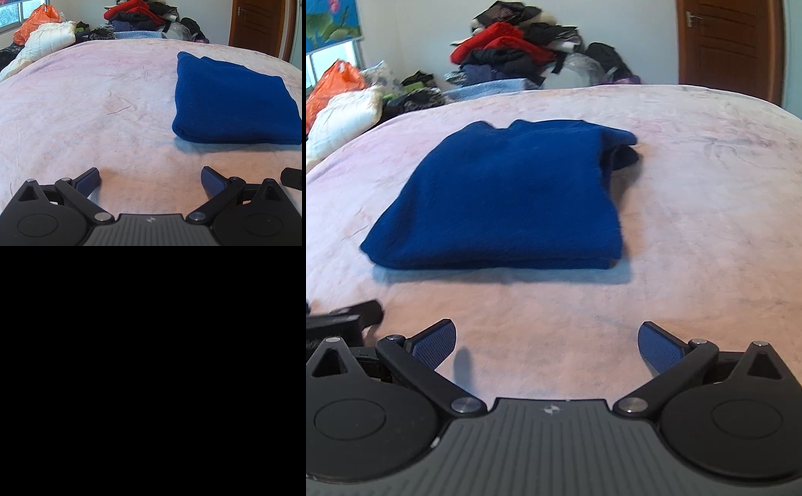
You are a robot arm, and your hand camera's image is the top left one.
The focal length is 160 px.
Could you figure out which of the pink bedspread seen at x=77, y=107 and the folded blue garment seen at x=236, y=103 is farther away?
the pink bedspread
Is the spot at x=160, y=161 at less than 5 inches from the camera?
no
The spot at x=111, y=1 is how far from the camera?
1954 millimetres
